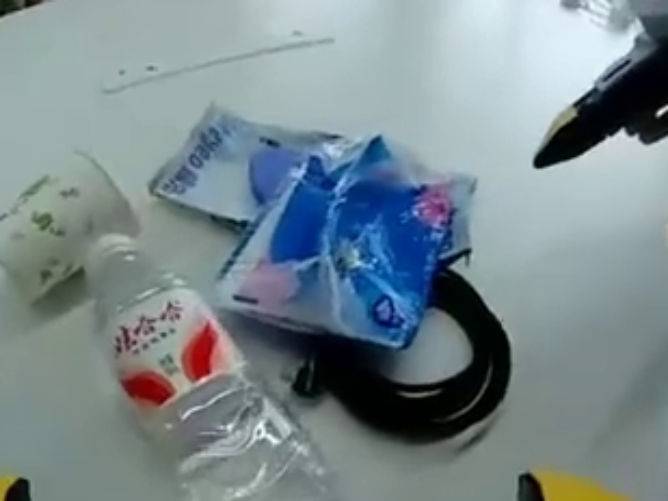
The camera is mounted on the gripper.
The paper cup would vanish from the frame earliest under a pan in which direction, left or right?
right
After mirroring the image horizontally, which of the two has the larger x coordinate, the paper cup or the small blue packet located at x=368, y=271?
the paper cup
